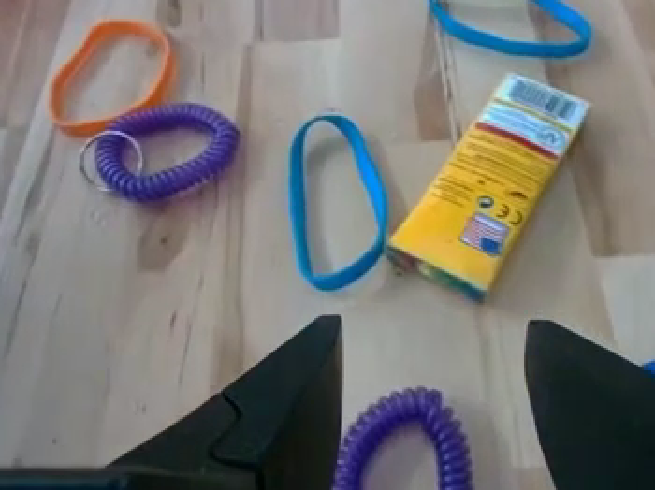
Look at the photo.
**Question:** Find the left/right offset of the yellow box @ <489, 184> relative to the tips of the gripper.
a) 2.9 centimeters right b) 2.9 centimeters left
**Answer:** a

**Question:** How far does the TCP still need to travel forward to reach the level of the yellow box @ <489, 184>?
a) 7.3 centimeters b) 17.1 centimeters c) 4.8 centimeters d) 11.2 centimeters
**Answer:** d

